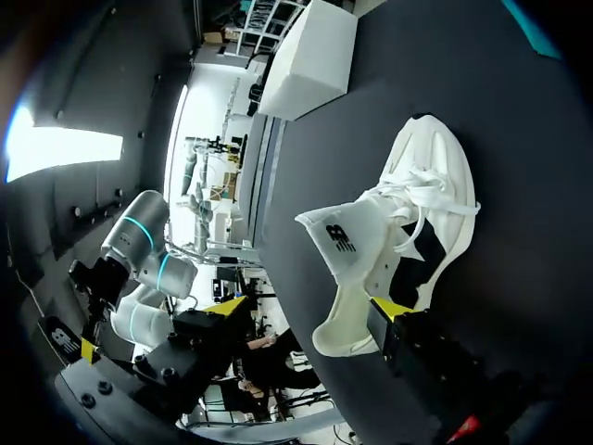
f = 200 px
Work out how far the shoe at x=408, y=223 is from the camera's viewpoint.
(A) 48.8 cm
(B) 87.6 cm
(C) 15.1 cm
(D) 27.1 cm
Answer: (C) 15.1 cm
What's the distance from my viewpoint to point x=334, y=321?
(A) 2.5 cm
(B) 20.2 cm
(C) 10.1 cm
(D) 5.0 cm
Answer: (B) 20.2 cm
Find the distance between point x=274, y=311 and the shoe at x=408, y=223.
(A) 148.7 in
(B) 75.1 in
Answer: (A) 148.7 in
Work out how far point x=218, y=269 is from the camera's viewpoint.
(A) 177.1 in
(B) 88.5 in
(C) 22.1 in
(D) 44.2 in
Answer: (B) 88.5 in
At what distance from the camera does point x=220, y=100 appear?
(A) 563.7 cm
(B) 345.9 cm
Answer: (B) 345.9 cm
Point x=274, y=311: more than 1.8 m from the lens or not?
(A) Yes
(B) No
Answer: (A) Yes
